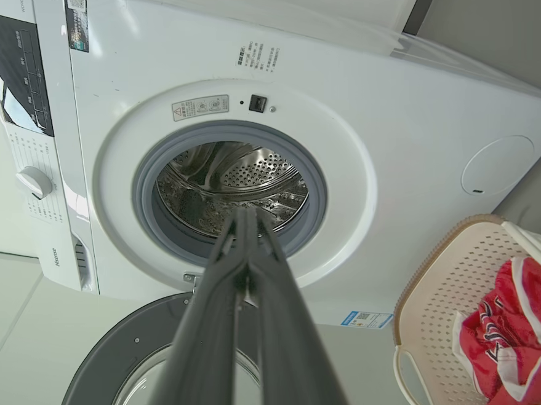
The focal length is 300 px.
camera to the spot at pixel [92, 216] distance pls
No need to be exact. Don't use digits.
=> Five hundred eleven millimetres.
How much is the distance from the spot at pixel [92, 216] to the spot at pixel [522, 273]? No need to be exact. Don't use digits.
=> Six hundred seventy-four millimetres.
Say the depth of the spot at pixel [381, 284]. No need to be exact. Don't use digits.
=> Six hundred eighty-one millimetres.
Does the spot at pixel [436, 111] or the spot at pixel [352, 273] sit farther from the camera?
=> The spot at pixel [352, 273].
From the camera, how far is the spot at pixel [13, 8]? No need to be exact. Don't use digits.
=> Three hundred seventeen millimetres.
